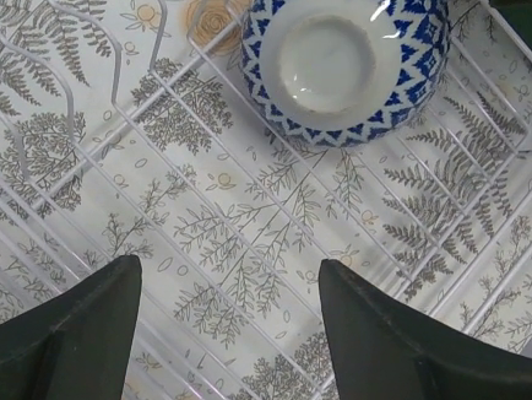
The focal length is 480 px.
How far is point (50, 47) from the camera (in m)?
0.29
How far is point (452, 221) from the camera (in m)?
0.34
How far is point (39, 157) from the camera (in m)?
0.28
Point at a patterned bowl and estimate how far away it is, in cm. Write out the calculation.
Location: (347, 27)
Edge pixels: (244, 28), (448, 51)
Size in the image = √((448 − 244)² + (51 − 28)²) = 205 px
Real size ≈ 9.9 cm
Distance = focal length × real size / size in the image = 480 × 9.9 / 205 = 23.2 cm
